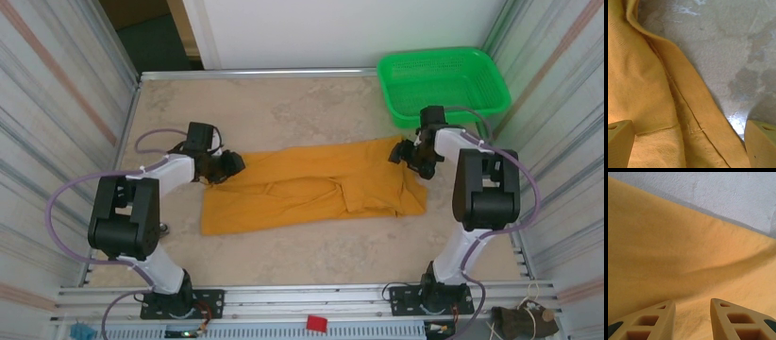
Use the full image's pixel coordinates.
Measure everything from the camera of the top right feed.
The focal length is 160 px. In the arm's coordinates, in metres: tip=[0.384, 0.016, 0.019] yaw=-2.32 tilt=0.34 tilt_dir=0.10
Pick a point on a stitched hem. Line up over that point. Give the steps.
Stitched hem: pixel (693, 111)
Going straight down, the gripper lands at: (692, 120)
Offset right in the image ≈ 0.000 m
Offset up in the image ≈ 0.006 m
Image right, in the arm's axes = (cos(yaw), sin(yaw)) = (cos(-2.32), sin(-2.32)) = (-0.681, -0.732)
Image up, in the arm's axes = (-sin(yaw), cos(yaw)) = (0.732, -0.681)
Move = offset right * image right + offset up * image up = 0.000 * (-0.681, -0.732) + 0.006 * (0.732, -0.681) = (0.004, -0.004) m
Goal = tip + move = (0.384, 0.016) + (0.004, -0.004) = (0.388, 0.012) m
Distance to move = sqrt(0.004^2 + (-0.004)^2) = 0.006 m
Lined up before the move (within 0.02 m)? 0.006 < 0.02, so yes
